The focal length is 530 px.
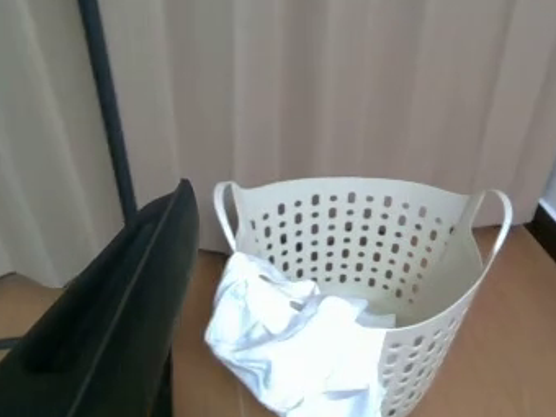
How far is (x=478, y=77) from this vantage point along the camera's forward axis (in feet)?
3.49

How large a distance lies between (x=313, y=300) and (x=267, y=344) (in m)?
0.09

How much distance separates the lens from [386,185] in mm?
967

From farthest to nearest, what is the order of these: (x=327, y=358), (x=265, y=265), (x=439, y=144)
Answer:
(x=439, y=144)
(x=265, y=265)
(x=327, y=358)

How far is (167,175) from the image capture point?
1.12m

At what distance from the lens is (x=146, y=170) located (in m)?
1.06

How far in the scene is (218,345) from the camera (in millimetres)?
662

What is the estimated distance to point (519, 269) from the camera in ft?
4.06

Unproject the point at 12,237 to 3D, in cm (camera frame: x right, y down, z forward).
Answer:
(-51.0, 5.9, 110.1)

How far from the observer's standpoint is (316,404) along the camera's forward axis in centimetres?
67.9

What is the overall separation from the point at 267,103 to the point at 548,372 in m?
0.77

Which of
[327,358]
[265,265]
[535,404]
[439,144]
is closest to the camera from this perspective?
[327,358]

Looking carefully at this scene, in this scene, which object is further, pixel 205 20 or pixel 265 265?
pixel 205 20

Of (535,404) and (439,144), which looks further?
(439,144)

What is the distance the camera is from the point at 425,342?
0.71 meters

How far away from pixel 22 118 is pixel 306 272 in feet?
1.87

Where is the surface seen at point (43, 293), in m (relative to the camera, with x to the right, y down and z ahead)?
(-0.486, 0.180, 1.177)

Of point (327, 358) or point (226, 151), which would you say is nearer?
point (327, 358)

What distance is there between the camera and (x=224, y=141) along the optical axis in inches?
41.65

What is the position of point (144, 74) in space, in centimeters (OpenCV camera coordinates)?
(-23.0, -23.5, 98.2)

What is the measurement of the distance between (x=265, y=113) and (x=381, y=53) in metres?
0.25

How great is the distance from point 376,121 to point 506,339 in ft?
1.75

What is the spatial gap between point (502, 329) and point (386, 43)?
25.22 inches
